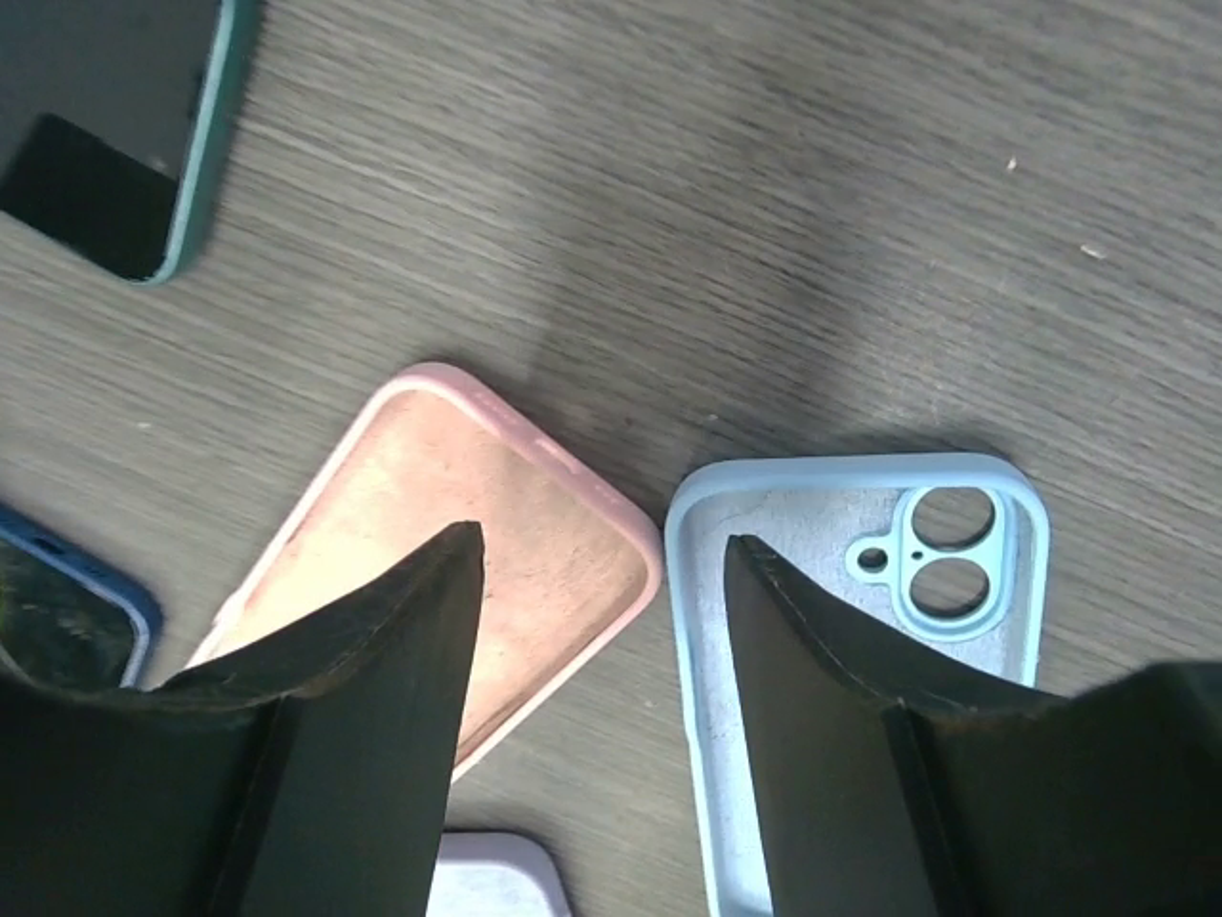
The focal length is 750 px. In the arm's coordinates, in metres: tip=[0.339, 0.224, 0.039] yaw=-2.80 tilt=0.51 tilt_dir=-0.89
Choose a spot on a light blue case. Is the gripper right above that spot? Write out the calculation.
Light blue case: at (821, 511)
Going straight down, the gripper lands at: (611, 519)
Gap right in the image ≈ 0.044 m
Gap up in the image ≈ 0.001 m
Image right, in the arm's axes = (cos(yaw), sin(yaw)) = (cos(-2.80), sin(-2.80)) = (-0.942, -0.335)
Image up, in the arm's axes = (-sin(yaw), cos(yaw)) = (0.335, -0.942)
Move = gap right × image right + gap up × image up = 0.044 × (-0.942, -0.335) + 0.001 × (0.335, -0.942) = (-0.041, -0.016) m
New position = tip + move = (0.339, 0.224) + (-0.041, -0.016) = (0.298, 0.208) m
Length of the move = √((-0.041)² + (-0.016)²) = 0.044 m
Lined up (within 0.02 m)? 0.044 ≥ 0.02, so no
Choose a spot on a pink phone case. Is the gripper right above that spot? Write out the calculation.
Pink phone case: at (434, 453)
Going straight down, the gripper lands at: (611, 519)
Gap right in the image ≈ -0.043 m
Gap up in the image ≈ 0.009 m
Image right, in the arm's axes = (cos(yaw), sin(yaw)) = (cos(-2.80), sin(-2.80)) = (-0.942, -0.335)
Image up, in the arm's axes = (-sin(yaw), cos(yaw)) = (0.335, -0.942)
Move = gap right × image right + gap up × image up = -0.043 × (-0.942, -0.335) + 0.009 × (0.335, -0.942) = (0.044, 0.006) m
New position = tip + move = (0.339, 0.224) + (0.044, 0.006) = (0.383, 0.230) m
Length of the move = √(0.044² + 0.006²) = 0.044 m
Lined up (within 0.02 m)? 0.044 ≥ 0.02, so no
